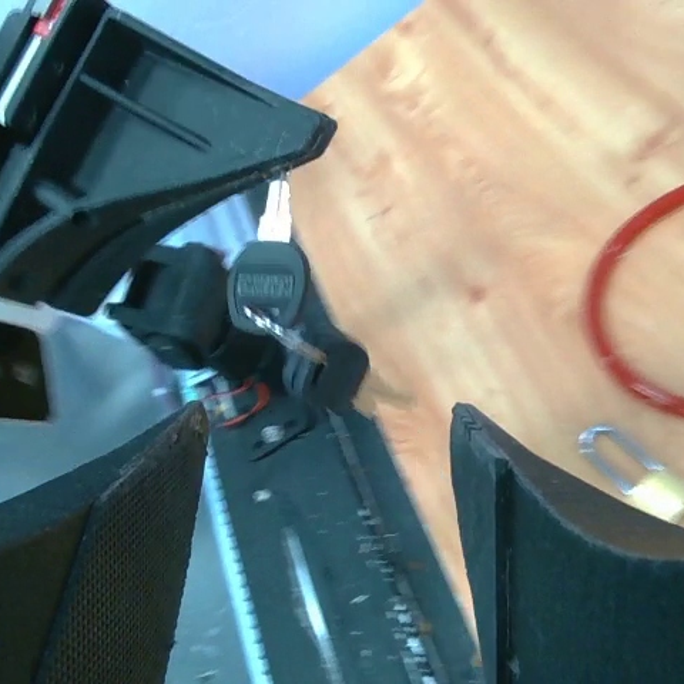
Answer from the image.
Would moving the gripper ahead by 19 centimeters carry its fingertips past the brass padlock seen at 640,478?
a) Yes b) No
a
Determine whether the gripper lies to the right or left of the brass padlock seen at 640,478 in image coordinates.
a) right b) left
b
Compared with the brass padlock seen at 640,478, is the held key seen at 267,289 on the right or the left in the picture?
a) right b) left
b
